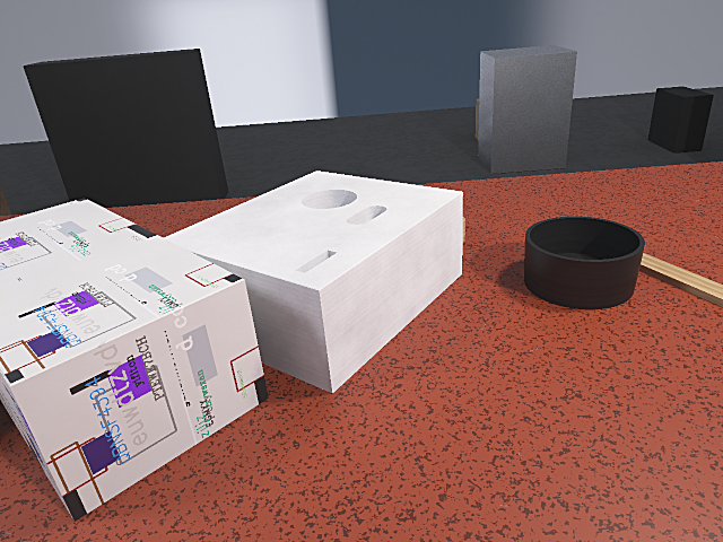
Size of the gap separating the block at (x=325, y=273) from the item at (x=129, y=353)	5 millimetres
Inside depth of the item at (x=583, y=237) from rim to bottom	33 millimetres
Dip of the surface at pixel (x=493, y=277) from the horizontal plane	0°
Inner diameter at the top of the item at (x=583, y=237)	81 millimetres
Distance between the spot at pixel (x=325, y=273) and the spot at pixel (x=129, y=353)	119 millimetres
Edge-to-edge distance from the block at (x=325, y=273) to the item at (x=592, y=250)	51 millimetres
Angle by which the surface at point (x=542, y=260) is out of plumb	1°
